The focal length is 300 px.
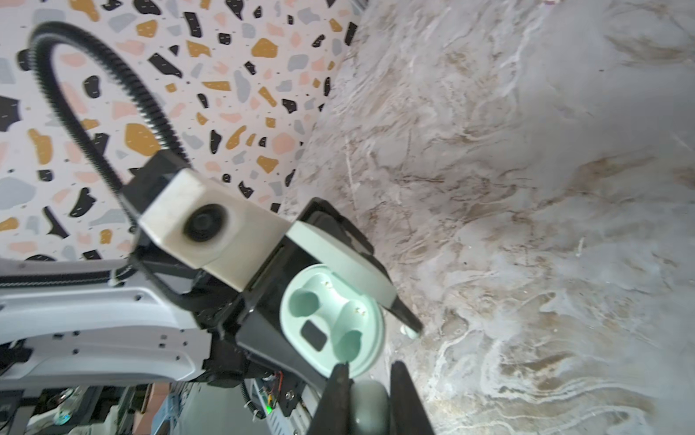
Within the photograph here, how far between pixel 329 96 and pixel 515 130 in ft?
1.651

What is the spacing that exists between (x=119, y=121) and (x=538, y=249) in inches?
29.68

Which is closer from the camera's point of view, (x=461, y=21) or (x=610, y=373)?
(x=610, y=373)

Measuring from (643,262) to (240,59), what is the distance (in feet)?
2.531

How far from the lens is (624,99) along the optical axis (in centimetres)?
27.0

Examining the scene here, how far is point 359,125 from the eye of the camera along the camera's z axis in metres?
0.604

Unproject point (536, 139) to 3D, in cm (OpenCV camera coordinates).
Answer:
(22.0, -8.5, 32.5)

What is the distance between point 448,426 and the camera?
313 mm

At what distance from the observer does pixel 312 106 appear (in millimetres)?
808

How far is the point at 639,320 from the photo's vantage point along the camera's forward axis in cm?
22.3

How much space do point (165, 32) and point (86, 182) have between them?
0.317 metres

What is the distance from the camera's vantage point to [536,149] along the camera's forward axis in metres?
0.321

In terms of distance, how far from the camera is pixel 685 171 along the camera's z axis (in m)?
0.224

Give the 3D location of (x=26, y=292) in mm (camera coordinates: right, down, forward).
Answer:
(-266, 58, 270)

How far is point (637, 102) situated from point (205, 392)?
931mm

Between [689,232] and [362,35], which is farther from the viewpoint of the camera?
[362,35]

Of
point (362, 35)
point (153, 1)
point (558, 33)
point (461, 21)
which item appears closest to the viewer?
point (558, 33)

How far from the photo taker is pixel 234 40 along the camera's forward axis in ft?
2.212

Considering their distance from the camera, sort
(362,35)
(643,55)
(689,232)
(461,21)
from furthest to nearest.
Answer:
(362,35) > (461,21) > (643,55) > (689,232)

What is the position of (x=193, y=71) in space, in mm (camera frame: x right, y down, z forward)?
(-327, -294, 655)

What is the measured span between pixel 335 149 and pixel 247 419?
526 mm

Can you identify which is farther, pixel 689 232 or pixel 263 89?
pixel 263 89

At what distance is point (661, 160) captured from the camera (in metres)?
0.237
